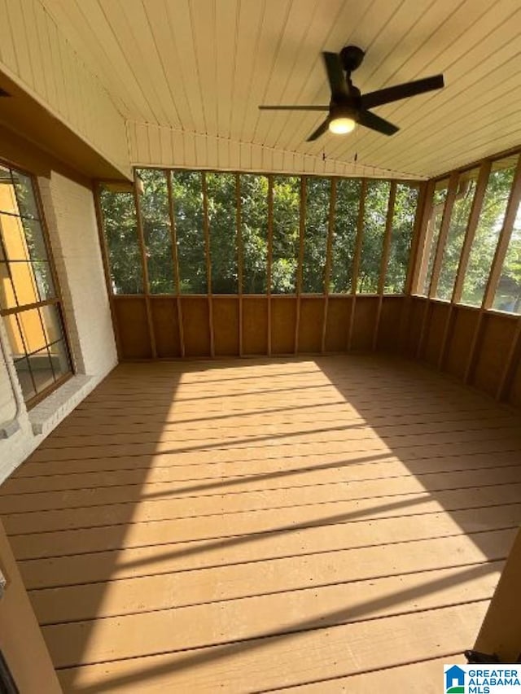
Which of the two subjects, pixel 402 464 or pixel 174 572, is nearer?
pixel 174 572

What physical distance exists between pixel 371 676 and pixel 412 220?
224 inches

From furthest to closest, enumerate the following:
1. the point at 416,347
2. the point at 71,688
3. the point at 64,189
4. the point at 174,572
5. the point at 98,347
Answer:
1. the point at 416,347
2. the point at 98,347
3. the point at 64,189
4. the point at 174,572
5. the point at 71,688

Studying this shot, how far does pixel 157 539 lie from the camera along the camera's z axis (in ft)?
6.36

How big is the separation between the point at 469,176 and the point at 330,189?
5.95ft

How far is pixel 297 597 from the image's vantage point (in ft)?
5.32

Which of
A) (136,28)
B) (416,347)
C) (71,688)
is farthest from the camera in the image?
(416,347)

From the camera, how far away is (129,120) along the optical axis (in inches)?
161

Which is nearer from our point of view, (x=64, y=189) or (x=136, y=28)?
(x=136, y=28)

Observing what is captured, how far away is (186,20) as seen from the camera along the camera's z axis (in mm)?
2061

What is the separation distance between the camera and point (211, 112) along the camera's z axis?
354 centimetres

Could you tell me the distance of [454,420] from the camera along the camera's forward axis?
335 centimetres

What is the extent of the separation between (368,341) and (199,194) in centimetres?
406

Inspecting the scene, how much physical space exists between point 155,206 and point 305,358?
12.6 feet

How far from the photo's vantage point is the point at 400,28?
6.23 ft

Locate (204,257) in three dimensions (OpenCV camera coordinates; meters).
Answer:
(-0.87, -1.40, 5.09)

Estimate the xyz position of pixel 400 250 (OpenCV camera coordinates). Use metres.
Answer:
(2.33, -1.60, 5.44)

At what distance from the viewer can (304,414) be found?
135 inches

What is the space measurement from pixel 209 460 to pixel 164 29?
3.09 m

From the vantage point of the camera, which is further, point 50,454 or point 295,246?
point 295,246

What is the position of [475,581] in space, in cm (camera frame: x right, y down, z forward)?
(113, 124, 172)

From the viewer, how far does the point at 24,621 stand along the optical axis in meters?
0.79

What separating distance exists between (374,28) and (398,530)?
3.02 metres
